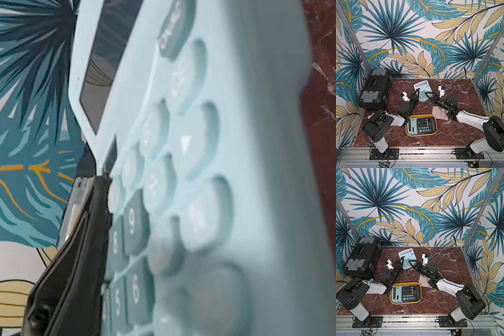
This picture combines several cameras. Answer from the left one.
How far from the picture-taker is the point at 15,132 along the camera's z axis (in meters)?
0.667

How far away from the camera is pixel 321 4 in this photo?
1.685 feet

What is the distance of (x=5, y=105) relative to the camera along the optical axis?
66.3cm

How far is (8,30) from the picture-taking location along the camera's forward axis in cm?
66.8

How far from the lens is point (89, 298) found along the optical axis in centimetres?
15.0

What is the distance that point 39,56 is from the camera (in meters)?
0.687

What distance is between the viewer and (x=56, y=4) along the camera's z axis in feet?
2.305

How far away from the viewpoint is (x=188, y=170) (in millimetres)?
72
